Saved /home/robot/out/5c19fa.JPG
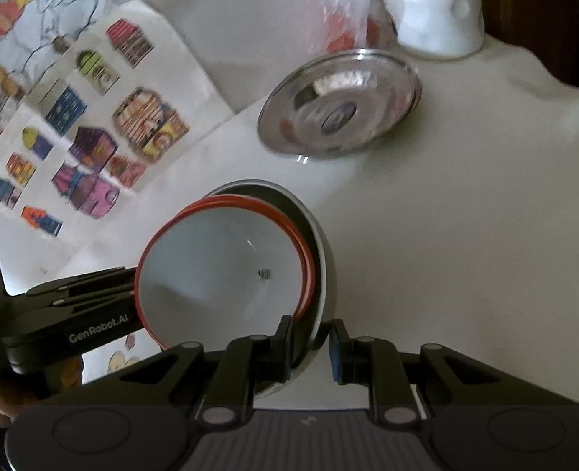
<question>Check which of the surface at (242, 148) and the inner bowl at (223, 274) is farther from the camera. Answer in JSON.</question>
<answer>{"answer": "surface at (242, 148)"}</answer>
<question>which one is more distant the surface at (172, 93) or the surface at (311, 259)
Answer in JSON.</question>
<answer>{"answer": "surface at (172, 93)"}</answer>
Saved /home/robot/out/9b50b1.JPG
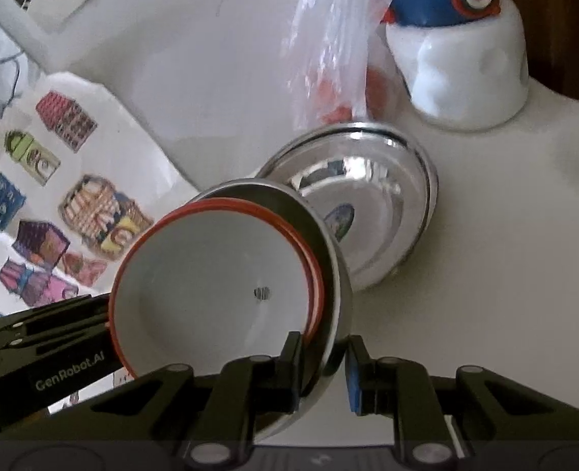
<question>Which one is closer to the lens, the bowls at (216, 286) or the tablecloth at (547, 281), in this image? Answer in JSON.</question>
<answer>{"answer": "bowls"}</answer>
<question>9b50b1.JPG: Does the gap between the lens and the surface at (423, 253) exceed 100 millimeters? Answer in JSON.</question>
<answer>{"answer": true}</answer>
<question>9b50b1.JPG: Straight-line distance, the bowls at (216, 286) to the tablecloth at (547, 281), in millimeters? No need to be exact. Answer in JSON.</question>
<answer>{"answer_mm": 201}</answer>
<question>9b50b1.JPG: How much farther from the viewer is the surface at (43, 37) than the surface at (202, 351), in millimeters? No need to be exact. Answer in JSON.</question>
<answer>{"answer_mm": 83}</answer>
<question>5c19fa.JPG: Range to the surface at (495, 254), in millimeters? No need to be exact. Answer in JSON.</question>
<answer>{"answer_mm": 186}</answer>
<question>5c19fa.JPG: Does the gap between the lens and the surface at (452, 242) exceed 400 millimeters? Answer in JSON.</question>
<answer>{"answer": false}</answer>
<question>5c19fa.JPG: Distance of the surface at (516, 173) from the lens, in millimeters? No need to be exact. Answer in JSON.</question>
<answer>{"answer_mm": 200}</answer>
